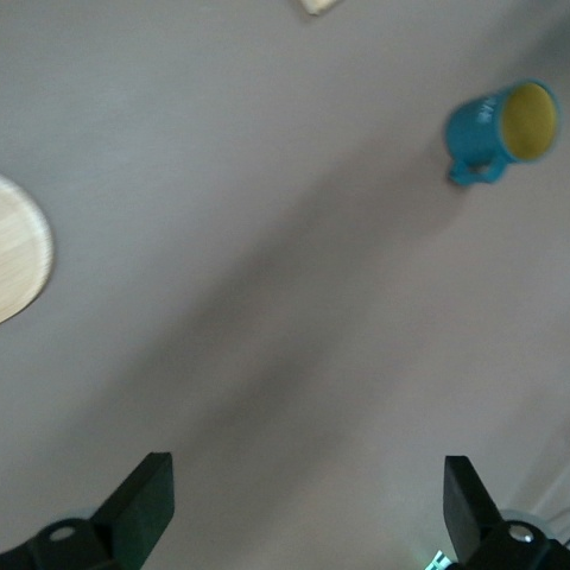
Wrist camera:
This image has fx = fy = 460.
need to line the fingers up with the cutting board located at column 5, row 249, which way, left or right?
From what I can see, left.

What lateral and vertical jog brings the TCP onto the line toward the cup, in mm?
159 millimeters to the right and 201 millimeters up in the tool frame.

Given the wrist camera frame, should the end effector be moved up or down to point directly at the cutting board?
Up, as the camera sees it.

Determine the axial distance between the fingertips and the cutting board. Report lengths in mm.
228 millimeters along the approach axis.

